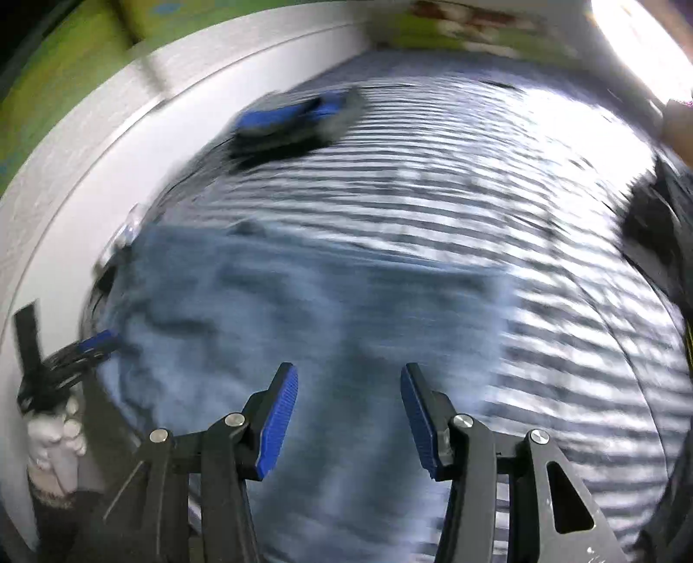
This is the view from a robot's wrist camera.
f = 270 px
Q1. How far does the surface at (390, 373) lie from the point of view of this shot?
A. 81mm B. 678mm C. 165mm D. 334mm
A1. C

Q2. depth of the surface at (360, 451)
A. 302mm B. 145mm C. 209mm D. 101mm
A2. B

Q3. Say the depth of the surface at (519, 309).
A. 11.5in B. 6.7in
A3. B

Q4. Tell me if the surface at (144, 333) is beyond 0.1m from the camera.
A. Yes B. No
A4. A

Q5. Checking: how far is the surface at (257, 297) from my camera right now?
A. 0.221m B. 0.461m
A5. A

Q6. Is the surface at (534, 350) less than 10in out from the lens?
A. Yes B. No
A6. A

